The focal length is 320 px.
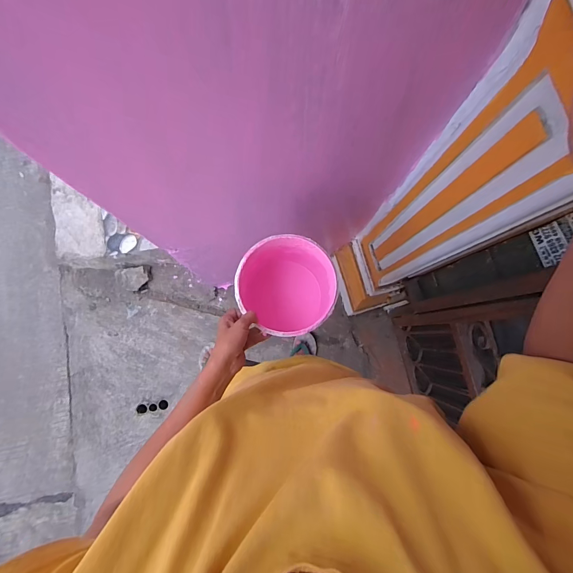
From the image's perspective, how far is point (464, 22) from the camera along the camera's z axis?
375 millimetres

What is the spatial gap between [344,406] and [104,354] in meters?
1.462

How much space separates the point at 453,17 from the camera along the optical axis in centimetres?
36.1

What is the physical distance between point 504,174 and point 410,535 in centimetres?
49.1

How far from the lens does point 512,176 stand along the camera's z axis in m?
0.459

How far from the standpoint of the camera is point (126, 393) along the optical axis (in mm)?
1424

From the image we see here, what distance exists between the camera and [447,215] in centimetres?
63.7

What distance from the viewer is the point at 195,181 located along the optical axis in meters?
0.600

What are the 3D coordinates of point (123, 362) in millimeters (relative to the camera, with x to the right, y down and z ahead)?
(-728, 339, 1453)

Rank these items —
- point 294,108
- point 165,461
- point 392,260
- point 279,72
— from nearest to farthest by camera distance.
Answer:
1. point 165,461
2. point 279,72
3. point 294,108
4. point 392,260

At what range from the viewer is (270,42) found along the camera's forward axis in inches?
13.03

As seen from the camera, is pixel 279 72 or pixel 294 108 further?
pixel 294 108

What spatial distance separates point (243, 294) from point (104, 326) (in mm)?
1066

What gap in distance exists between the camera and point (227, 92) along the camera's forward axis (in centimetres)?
37.8

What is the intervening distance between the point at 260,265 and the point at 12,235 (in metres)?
1.460

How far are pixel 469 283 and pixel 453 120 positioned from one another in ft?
1.353

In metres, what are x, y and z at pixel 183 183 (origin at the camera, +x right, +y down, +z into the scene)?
(-0.190, -0.190, 0.601)

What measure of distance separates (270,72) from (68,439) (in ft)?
5.236

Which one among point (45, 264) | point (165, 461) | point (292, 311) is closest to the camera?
point (165, 461)

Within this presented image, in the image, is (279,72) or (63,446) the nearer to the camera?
(279,72)

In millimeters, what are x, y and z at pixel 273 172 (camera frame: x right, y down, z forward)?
(-24, -209, 597)

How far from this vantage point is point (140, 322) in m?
1.482

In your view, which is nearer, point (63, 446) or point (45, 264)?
point (63, 446)
